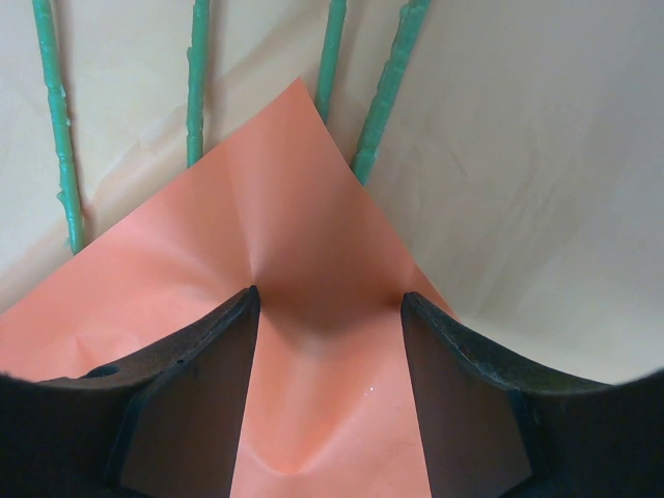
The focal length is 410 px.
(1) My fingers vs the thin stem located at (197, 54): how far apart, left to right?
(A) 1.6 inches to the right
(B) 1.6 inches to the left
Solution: (B)
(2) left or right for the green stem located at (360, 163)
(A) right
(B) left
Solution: (A)
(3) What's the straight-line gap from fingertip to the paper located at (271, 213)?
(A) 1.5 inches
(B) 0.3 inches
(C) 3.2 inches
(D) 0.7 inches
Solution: (A)
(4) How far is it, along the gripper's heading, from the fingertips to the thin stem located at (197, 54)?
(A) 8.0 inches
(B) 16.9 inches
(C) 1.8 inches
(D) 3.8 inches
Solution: (C)
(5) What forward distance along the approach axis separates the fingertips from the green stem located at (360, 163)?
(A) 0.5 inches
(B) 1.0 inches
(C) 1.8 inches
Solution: (B)
